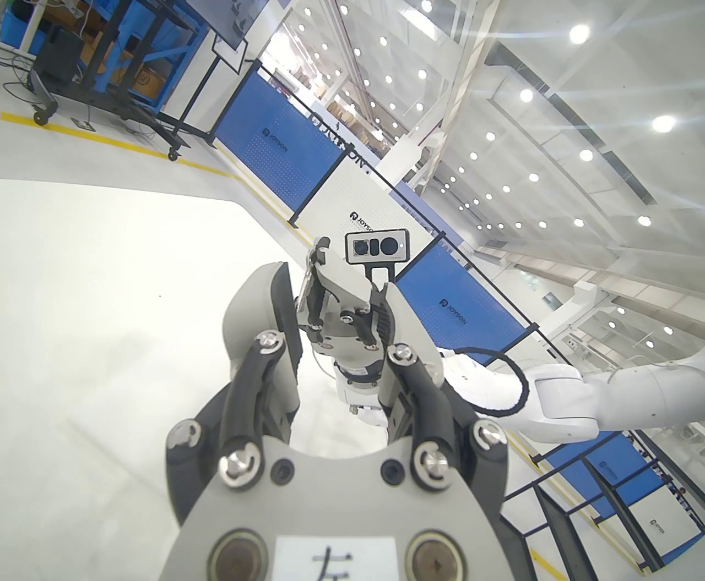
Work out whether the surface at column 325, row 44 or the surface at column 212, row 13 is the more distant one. the surface at column 325, row 44
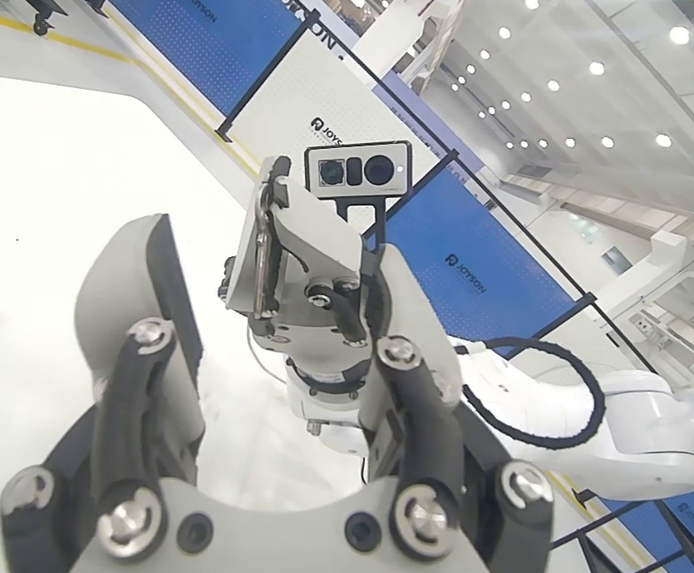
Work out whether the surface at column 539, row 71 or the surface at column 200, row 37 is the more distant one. the surface at column 539, row 71
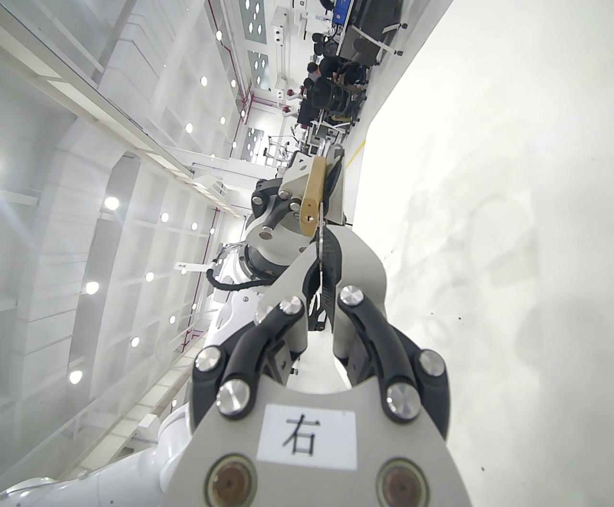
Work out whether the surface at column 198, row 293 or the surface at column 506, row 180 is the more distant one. the surface at column 198, row 293
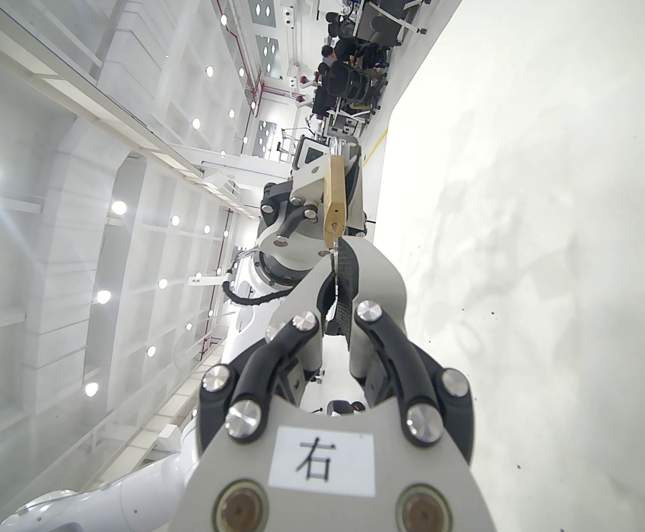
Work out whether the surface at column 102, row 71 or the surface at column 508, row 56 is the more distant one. the surface at column 102, row 71
